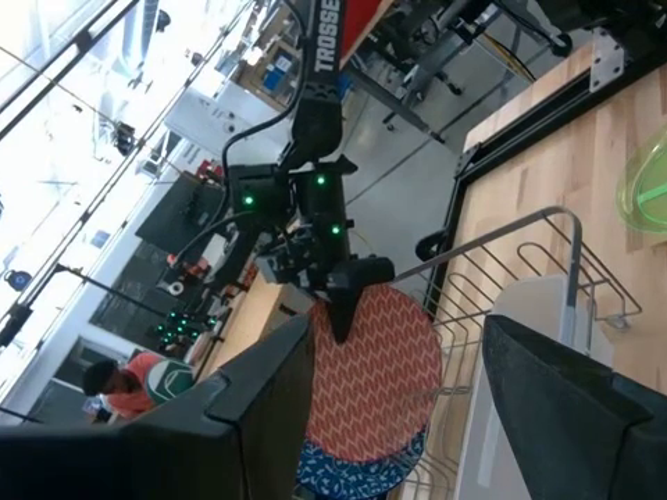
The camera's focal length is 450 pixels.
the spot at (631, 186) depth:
490 mm
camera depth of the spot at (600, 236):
493 mm
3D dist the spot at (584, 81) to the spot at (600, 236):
302 mm
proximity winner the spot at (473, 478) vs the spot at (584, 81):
the spot at (473, 478)
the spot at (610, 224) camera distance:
490 mm
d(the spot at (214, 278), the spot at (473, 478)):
2947 mm
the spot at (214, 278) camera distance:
3113 mm
